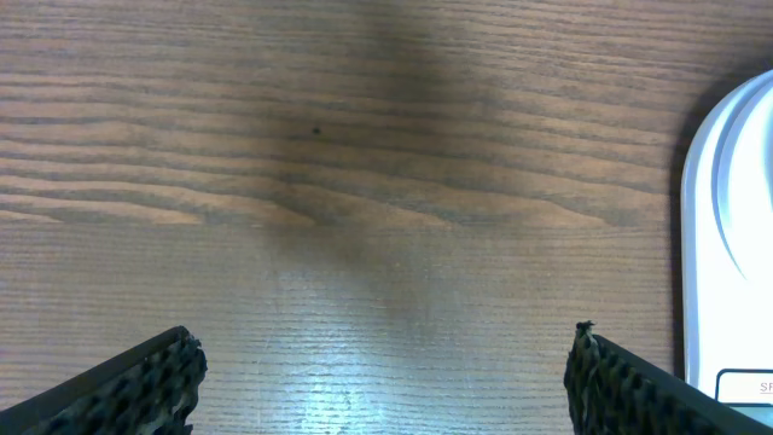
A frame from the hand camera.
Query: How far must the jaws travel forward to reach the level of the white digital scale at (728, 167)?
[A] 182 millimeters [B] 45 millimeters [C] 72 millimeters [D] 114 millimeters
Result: D
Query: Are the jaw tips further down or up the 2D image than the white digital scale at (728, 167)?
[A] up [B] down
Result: B
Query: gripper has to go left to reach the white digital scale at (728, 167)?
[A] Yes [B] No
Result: B
